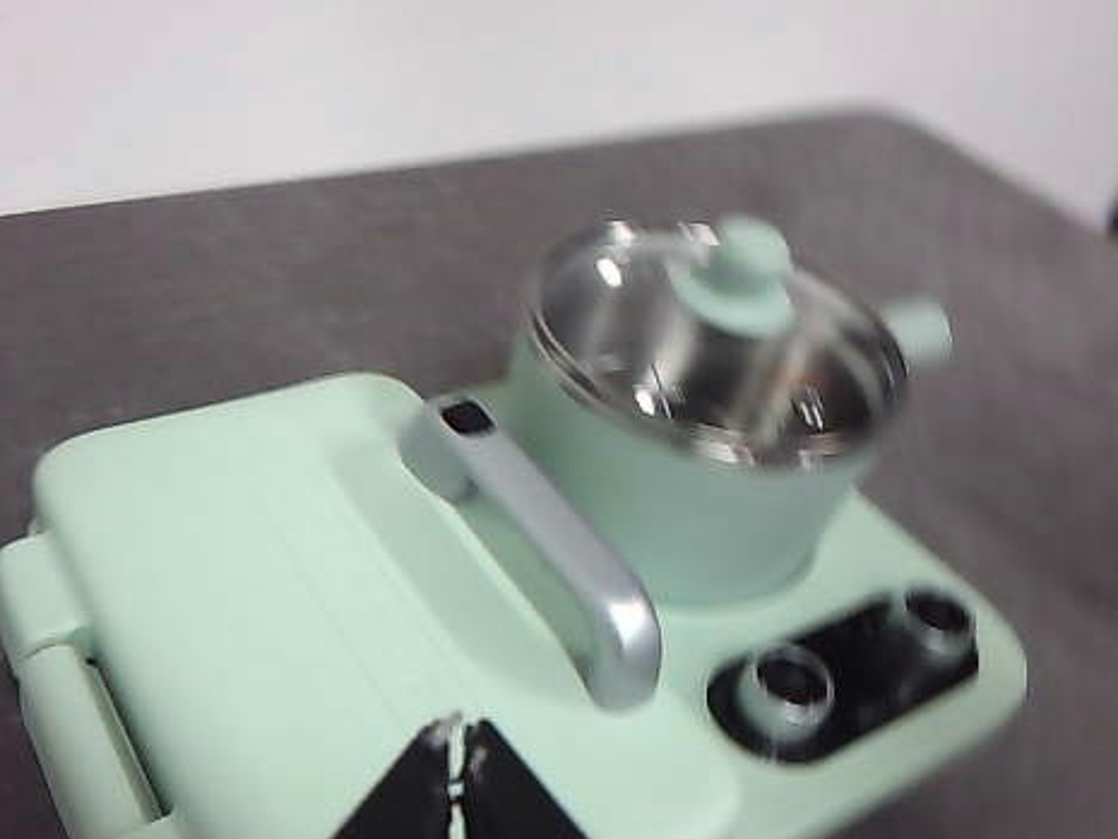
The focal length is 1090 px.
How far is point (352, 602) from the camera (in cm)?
37.9
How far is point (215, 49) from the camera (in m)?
0.69
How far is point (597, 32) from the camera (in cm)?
84.7
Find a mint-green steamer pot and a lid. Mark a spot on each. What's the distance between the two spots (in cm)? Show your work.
Mint-green steamer pot: at (736, 472), depth: about 39.3 cm
Lid: at (688, 328), depth: about 43.1 cm
Offset in the image plane: about 5.9 cm
Depth offset = 43.1 - 39.3 = 3.8 cm
Distance = sqrt(offset in the image plane^2 + depth offset^2) = sqrt(5.9^2 + 3.8^2) = 7.0 cm
